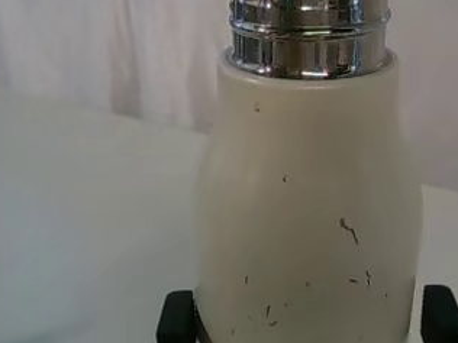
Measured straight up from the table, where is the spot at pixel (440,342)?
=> approx. 13.7 cm
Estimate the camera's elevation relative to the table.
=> approx. 24.3 cm
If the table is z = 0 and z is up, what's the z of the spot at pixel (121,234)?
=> approx. 0.0 cm
